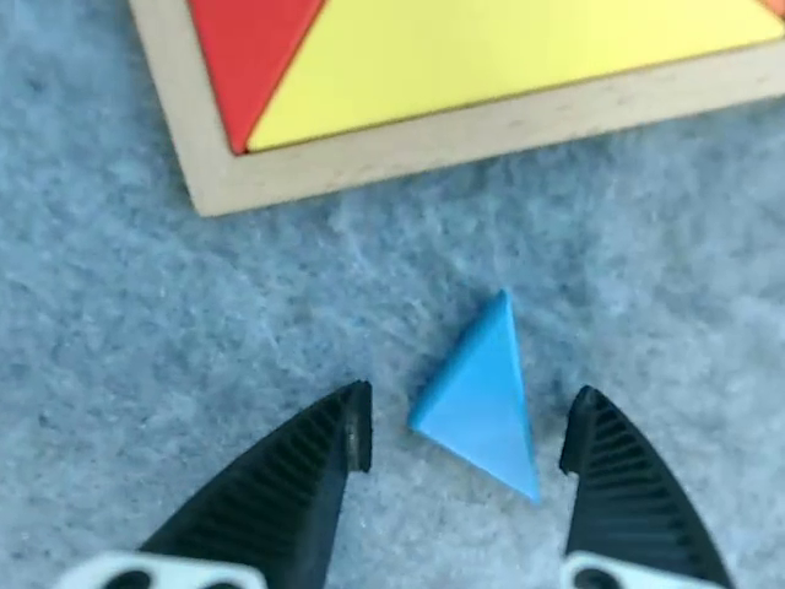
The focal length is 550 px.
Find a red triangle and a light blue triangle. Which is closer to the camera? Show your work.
Red triangle: at (249, 37), depth: about 9.2 cm
Light blue triangle: at (470, 410), depth: about 11.4 cm
Comparison: 9.2 < 11.4
Answer: red triangle
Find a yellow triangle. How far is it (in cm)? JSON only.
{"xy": [377, 61], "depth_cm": 9.3}
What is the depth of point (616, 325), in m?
0.117
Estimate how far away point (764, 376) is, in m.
0.121
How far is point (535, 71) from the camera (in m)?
0.095
